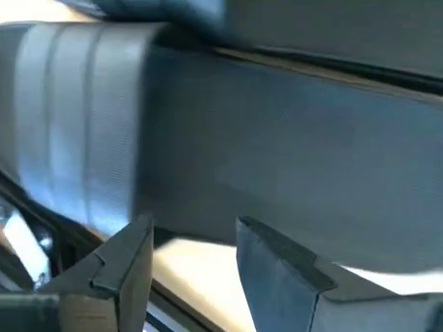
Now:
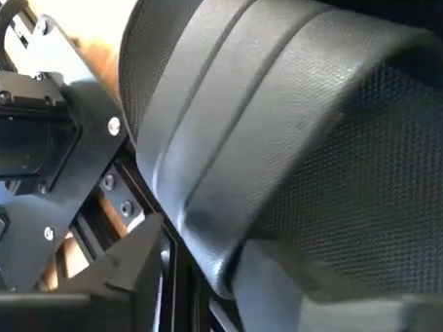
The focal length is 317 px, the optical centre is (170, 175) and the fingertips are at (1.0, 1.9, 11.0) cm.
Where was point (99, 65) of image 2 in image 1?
out of view
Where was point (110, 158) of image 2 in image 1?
out of view
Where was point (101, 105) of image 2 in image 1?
out of view
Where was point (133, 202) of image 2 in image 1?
[5, 204]
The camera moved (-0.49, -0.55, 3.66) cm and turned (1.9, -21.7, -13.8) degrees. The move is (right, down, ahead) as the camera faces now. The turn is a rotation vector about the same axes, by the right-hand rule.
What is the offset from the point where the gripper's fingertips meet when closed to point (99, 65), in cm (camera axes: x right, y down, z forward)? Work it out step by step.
In image 1: out of view, so can't triangulate
Depth by eye ≈ 22.2 cm
Right of the camera = (x − centre x) × depth / focal length = (99 − 170) × 22.2 / 317 = -5.0 cm
Down from the camera = (y − centre y) × depth / focal length = (65 − 175) × 22.2 / 317 = -7.7 cm
From the fingertips = (right, down, depth) − fingertips = (-5.0, -7.7, 22.2) − (1.0, 1.9, 11.0) = (-6.0, -9.6, 11.2) cm
Between the fingers? no
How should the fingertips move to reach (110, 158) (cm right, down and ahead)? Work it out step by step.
In image 1: out of view, so can't triangulate
Depth by eye ≈ 19.5 cm
Right of the camera = (x − centre x) × depth / focal length = (110 − 170) × 19.5 / 317 = -3.7 cm
Down from the camera = (y − centre y) × depth / focal length = (158 − 175) × 19.5 / 317 = -1.0 cm
From the fingertips = (right, down, depth) − fingertips = (-3.7, -1.0, 19.5) − (1.0, 1.9, 11.0) = (-4.7, -2.9, 8.5) cm
Between the fingers? no
